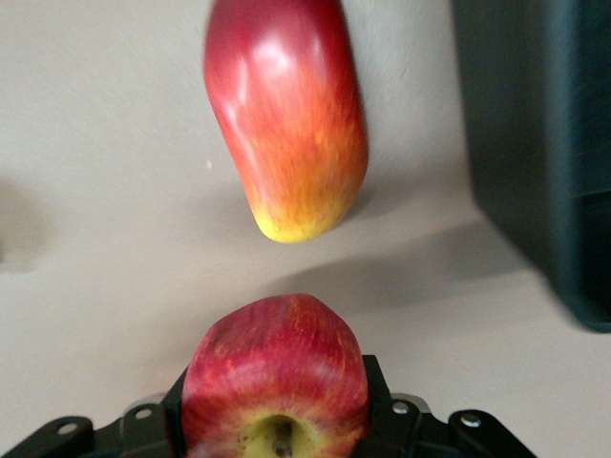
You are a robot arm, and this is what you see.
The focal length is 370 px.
point (380, 43) or the box at (544, 162) farther away: Point (380, 43).
distance from camera to point (269, 192): 16 cm.
range to point (510, 107): 12 cm.
spatial distance point (510, 107) to the box at (544, 162): 3 cm.
range to point (140, 186): 21 cm.
nearer the camera, point (581, 272) or point (576, 237): Point (581, 272).
lens-to-point (463, 207) distance: 20 cm.
Euclidean point (380, 43)–point (269, 192): 9 cm.
